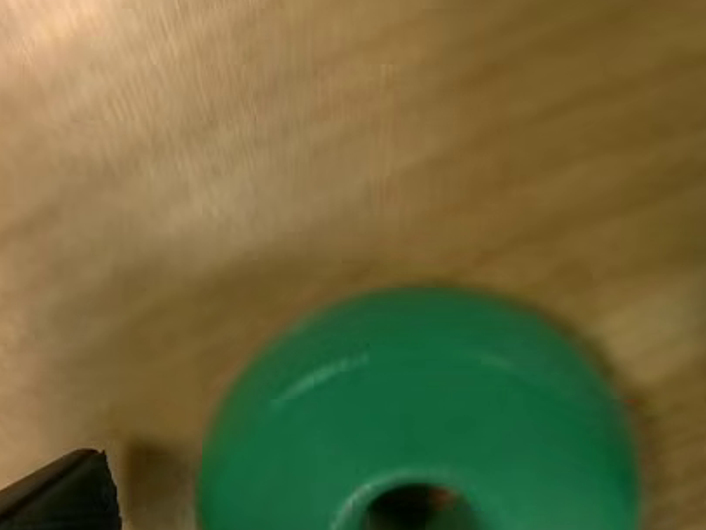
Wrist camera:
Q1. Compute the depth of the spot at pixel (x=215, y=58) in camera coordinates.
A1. 3.6 inches

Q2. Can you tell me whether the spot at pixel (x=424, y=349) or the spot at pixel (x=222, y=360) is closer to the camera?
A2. the spot at pixel (x=424, y=349)

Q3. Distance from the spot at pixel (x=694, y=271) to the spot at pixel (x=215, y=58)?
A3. 2.8 inches

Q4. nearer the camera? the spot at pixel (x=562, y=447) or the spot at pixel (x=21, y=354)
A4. the spot at pixel (x=562, y=447)

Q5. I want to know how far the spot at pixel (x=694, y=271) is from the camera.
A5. 3.6 inches

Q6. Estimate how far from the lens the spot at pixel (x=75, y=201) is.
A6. 3.8 inches

